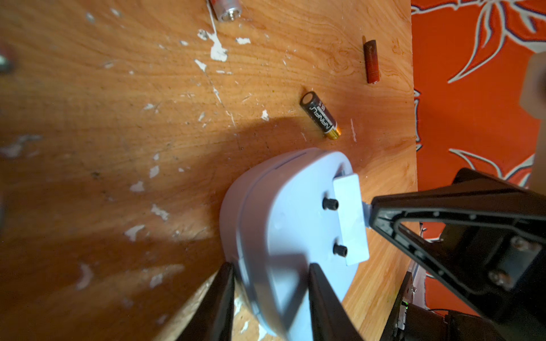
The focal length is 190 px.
Held up as a printed transparency and seen from its printed side, which side of the silver-tipped battery at (226, 13) would the black-and-gold battery at (311, 103) be on, left or right?
=> right
With y measured upward from the image's bottom edge, which of the silver-tipped battery at (226, 13) or the black-and-gold battery at (311, 103) comes first when sorting by y descending?
=> the silver-tipped battery
Suppose a leash fixed at the camera lets a toy go as far as the black-and-gold battery at (311, 103) at most. Could the toy get to the silver-tipped battery at (226, 13)?
=> yes
